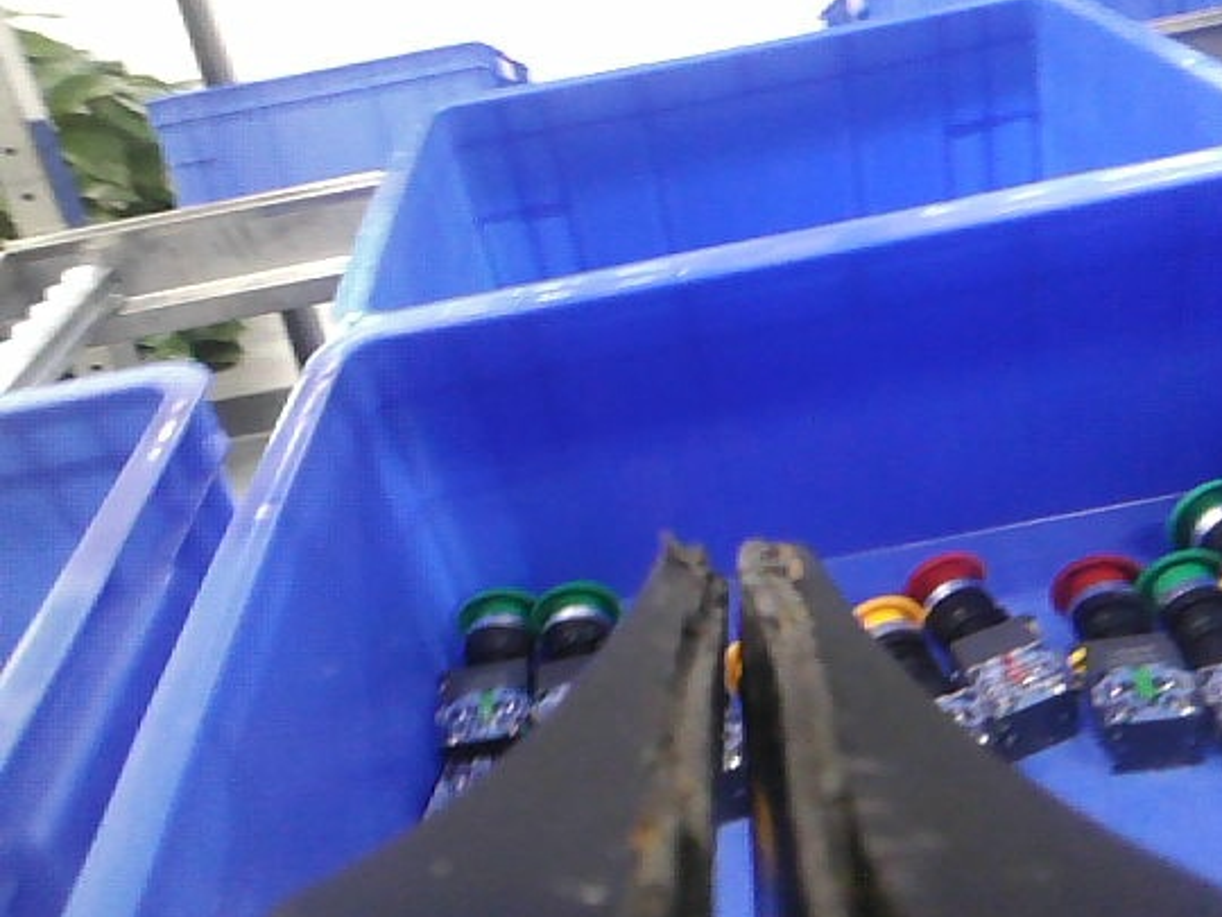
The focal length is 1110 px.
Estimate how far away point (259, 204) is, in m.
0.996
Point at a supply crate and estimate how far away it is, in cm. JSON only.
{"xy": [897, 388], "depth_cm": 46.6}
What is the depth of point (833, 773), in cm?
7.0
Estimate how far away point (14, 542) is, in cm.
45.3
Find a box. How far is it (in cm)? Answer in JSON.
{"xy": [551, 180], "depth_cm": 71.8}
